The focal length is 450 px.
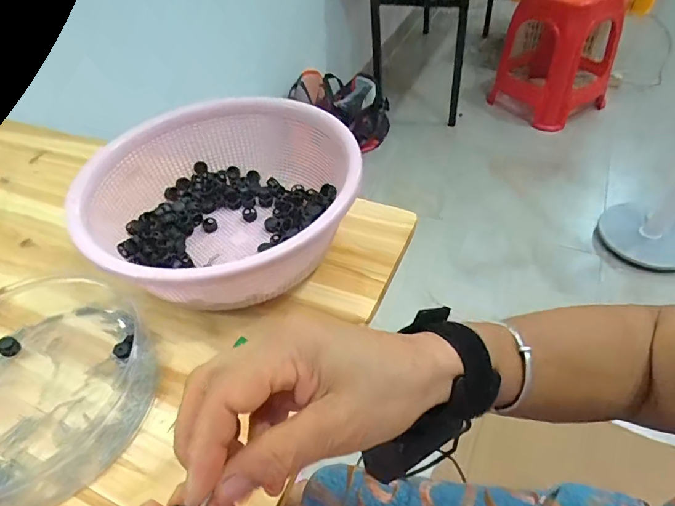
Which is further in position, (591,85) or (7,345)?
(591,85)

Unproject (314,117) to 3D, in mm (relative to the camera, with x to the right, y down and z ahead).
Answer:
(-25, -149, 498)

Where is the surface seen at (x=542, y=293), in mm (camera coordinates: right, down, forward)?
(634, 127, 1403)

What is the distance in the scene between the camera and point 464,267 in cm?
138.8

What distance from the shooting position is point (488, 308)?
4.548 feet

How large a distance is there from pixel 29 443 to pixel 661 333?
487 millimetres

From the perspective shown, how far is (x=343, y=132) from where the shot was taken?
0.483 metres

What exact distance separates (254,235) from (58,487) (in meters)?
0.289

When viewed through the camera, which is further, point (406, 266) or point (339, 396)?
point (406, 266)

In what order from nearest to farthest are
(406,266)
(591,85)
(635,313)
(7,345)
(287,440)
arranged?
(287,440) → (635,313) → (7,345) → (406,266) → (591,85)

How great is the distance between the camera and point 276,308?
1.481ft

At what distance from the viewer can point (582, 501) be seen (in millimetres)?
472

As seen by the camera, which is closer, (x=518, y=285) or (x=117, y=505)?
(x=117, y=505)

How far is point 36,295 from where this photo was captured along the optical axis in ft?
1.603

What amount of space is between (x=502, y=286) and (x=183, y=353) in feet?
3.787

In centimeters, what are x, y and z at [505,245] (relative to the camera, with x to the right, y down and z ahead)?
(61.1, -2.6, 164.6)

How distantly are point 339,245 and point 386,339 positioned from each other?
0.937 feet

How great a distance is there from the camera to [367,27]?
193.8 centimetres

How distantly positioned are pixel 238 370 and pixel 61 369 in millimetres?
311

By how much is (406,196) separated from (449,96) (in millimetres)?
498

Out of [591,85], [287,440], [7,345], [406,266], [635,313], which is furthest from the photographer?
[591,85]

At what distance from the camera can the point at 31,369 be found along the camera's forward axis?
1.388 feet

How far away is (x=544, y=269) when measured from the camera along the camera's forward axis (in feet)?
4.608
